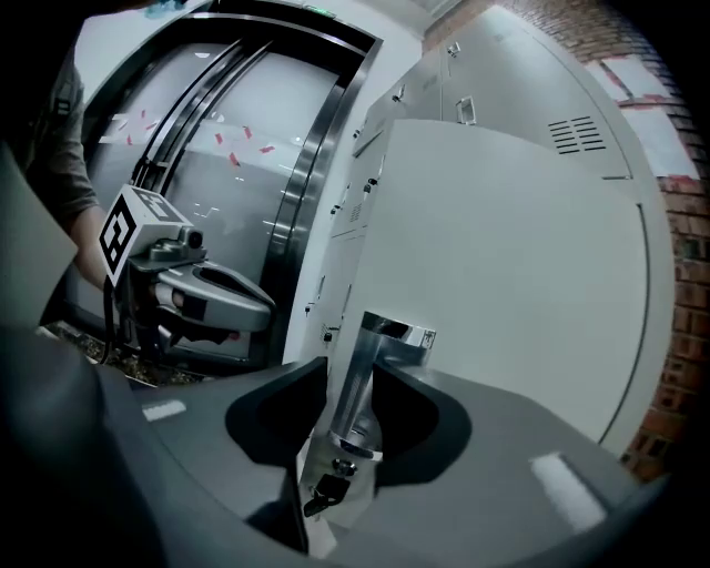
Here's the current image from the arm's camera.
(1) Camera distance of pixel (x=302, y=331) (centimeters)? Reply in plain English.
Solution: Relative to the camera, pixel (x=302, y=331) sits at a depth of 78.2 centimeters.
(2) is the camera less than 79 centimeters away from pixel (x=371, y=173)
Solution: Yes
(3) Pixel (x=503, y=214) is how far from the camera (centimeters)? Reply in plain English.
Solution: Along the camera's viewing axis, pixel (x=503, y=214) is 16.5 centimeters out.
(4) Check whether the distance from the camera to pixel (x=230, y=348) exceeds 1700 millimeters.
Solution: No
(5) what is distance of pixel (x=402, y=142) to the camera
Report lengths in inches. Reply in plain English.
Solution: The camera sees pixel (x=402, y=142) at a depth of 16.1 inches.
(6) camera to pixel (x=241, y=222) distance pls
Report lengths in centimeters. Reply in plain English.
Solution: The depth of pixel (x=241, y=222) is 79.6 centimeters.
